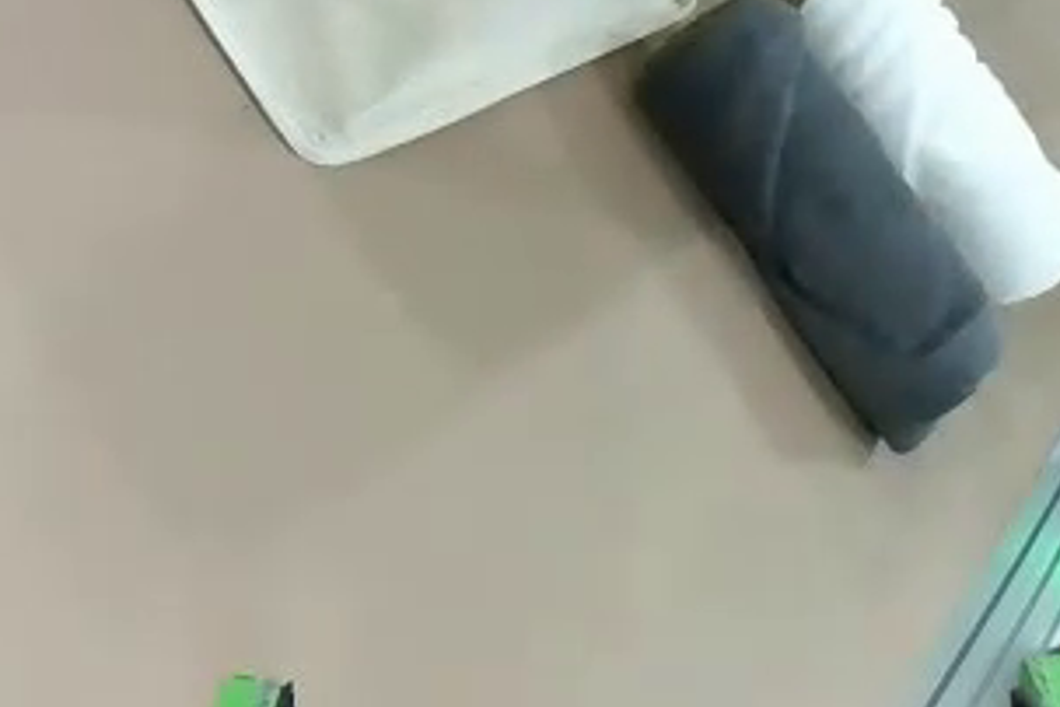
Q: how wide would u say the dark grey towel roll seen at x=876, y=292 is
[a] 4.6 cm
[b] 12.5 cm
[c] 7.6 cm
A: [c] 7.6 cm
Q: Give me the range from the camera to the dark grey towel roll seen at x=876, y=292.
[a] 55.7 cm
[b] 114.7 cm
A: [a] 55.7 cm
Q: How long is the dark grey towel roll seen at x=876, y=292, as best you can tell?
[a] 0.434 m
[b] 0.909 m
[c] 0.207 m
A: [c] 0.207 m
